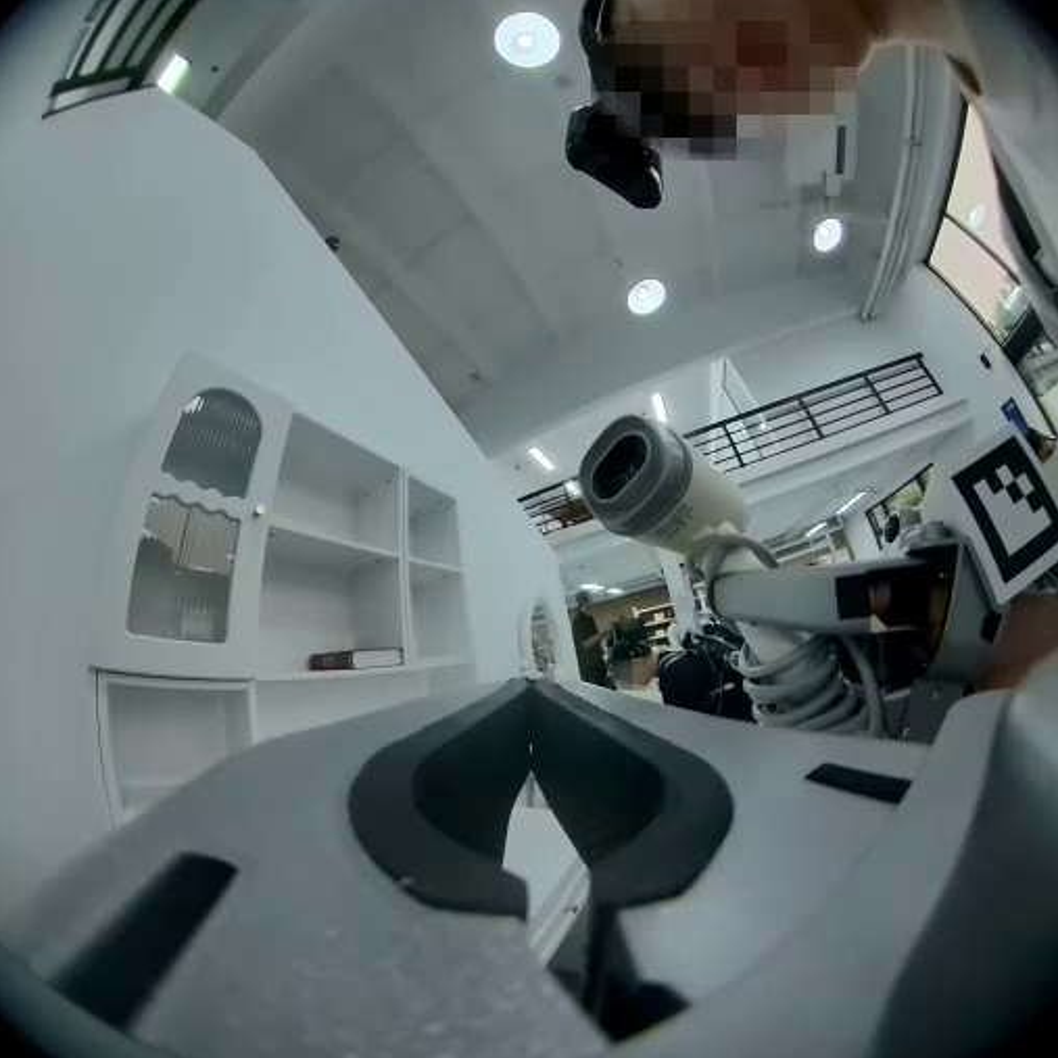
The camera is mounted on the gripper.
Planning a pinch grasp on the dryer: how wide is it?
0.090 m

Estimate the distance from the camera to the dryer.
0.160 m

